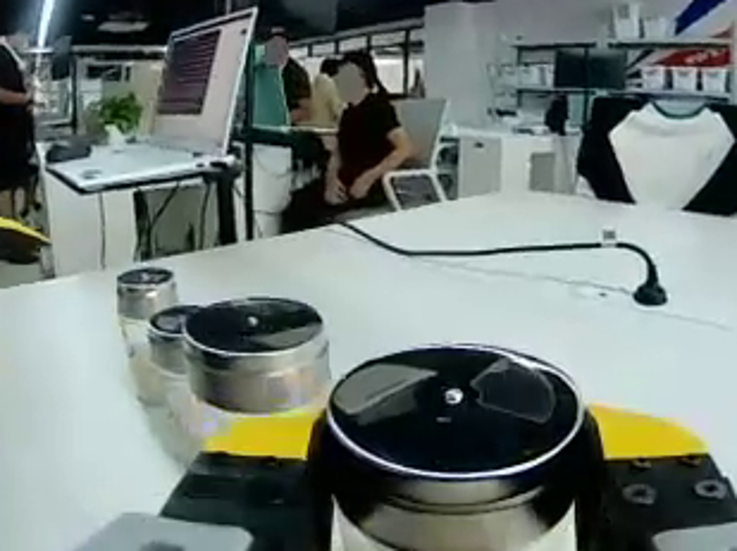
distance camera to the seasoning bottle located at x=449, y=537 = 86mm.
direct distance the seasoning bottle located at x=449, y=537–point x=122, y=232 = 2108mm.
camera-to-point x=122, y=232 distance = 1910mm.
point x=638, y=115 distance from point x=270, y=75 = 1408mm.
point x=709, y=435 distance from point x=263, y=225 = 2170mm.
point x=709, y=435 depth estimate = 260mm.
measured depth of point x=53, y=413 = 303mm.
